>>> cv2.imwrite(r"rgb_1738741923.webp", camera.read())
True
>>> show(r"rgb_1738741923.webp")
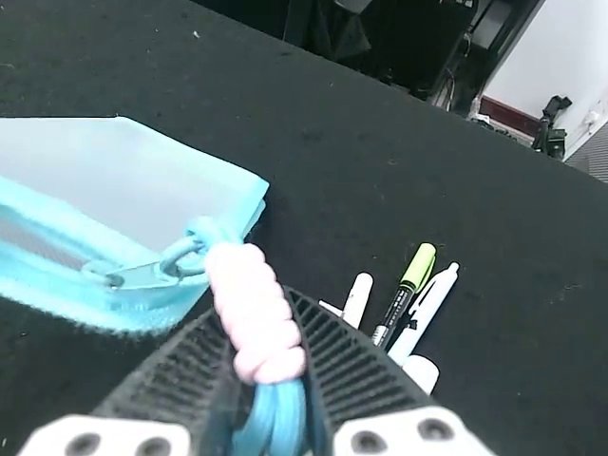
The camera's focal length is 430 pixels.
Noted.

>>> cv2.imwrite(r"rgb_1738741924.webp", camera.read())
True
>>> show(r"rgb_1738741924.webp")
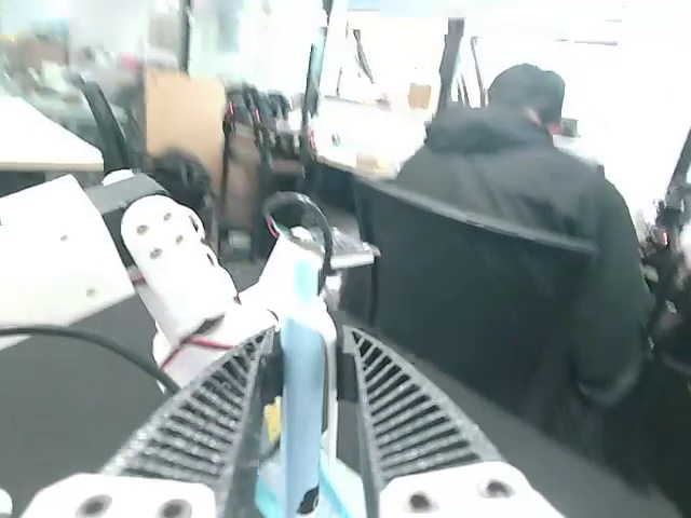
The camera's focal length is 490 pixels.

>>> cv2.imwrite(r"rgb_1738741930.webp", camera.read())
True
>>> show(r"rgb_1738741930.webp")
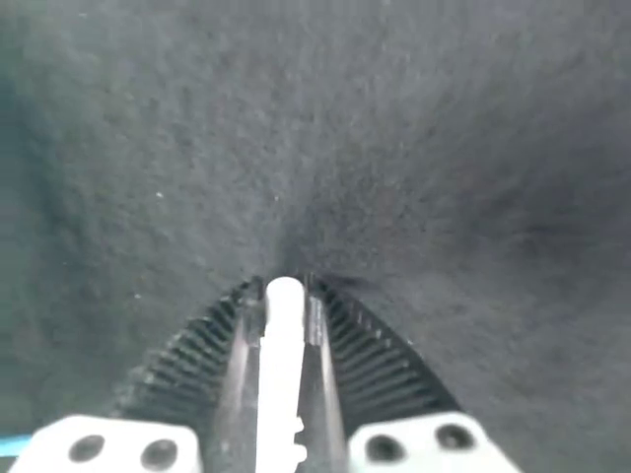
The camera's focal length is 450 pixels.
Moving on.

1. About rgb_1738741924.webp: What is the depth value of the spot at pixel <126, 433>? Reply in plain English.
Its depth is about 44.4 cm.
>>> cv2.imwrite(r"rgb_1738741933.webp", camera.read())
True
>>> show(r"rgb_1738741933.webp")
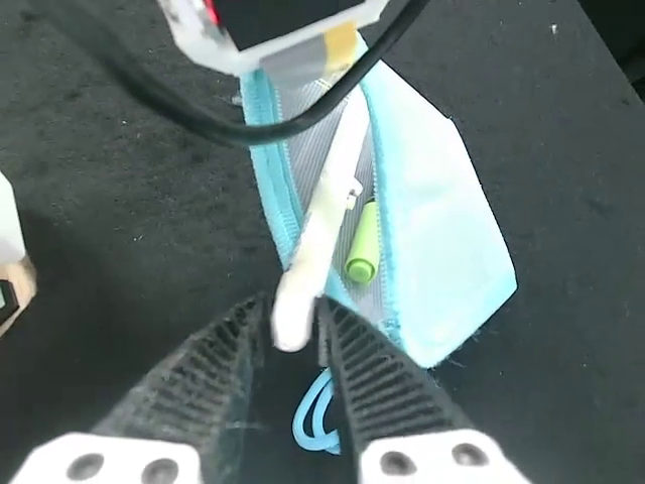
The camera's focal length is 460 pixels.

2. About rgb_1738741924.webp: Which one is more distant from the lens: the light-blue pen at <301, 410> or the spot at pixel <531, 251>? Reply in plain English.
The spot at pixel <531, 251> lies farther out.
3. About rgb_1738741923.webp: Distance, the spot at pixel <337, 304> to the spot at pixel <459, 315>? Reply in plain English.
Looks like 8.4 cm.
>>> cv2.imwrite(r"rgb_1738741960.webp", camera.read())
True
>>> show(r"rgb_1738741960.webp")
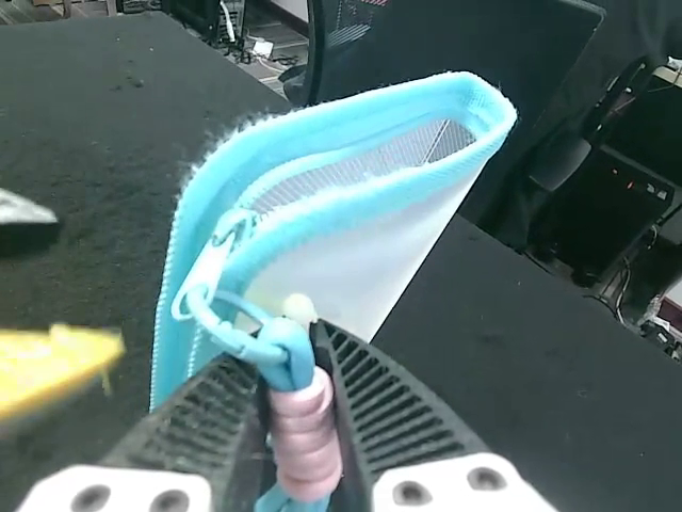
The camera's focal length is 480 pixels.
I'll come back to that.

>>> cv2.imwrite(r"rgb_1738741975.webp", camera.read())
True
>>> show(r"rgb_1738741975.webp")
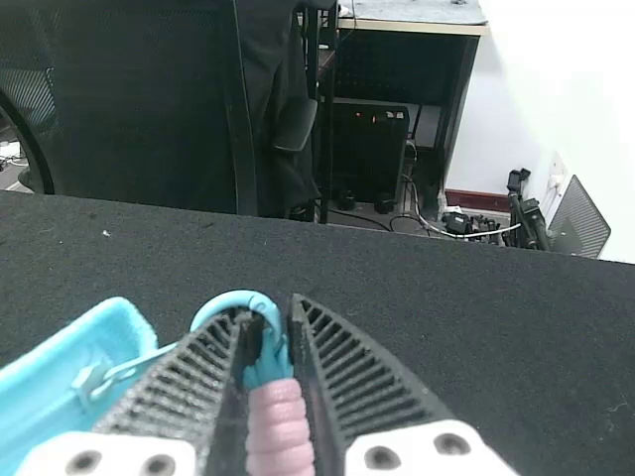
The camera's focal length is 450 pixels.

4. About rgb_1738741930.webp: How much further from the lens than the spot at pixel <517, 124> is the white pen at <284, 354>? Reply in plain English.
It's 2.1 cm farther away.
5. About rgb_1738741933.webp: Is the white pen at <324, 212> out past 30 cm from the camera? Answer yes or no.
No.
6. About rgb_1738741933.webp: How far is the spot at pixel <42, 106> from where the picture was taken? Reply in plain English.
Close to 25.5 cm.
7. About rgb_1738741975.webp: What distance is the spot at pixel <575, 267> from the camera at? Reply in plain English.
About 33.0 cm.
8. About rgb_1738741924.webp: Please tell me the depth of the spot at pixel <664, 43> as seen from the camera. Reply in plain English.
192.2 cm from the camera.
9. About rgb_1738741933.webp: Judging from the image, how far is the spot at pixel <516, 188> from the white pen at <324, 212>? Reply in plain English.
Roughly 21.3 cm.
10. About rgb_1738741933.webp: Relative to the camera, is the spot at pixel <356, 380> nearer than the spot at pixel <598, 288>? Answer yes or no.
Yes.
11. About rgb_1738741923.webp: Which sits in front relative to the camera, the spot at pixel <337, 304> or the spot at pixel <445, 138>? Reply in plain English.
The spot at pixel <337, 304>, it seems.
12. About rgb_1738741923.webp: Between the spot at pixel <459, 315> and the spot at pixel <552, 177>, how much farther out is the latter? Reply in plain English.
My estimate is 8.8 cm.
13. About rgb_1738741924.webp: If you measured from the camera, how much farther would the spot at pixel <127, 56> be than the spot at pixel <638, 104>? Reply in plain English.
By about 67.2 cm.
